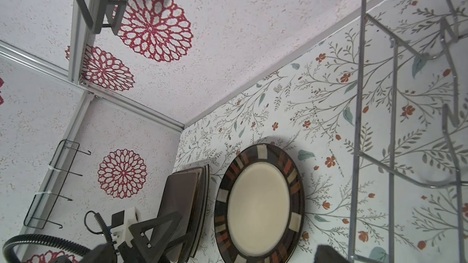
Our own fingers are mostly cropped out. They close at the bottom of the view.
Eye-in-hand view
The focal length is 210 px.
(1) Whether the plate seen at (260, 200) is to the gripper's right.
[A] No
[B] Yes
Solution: [B]
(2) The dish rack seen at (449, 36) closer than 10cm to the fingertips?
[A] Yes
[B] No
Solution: [B]
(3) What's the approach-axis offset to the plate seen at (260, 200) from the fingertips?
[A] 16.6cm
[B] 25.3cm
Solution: [B]
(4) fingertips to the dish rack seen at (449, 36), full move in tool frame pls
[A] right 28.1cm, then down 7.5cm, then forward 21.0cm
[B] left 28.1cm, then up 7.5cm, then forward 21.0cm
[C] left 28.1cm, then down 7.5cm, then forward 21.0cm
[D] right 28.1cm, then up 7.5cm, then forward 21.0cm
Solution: [D]
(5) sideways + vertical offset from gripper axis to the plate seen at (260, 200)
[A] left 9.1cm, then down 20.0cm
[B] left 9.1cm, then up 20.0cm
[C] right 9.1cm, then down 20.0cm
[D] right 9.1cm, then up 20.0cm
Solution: [C]
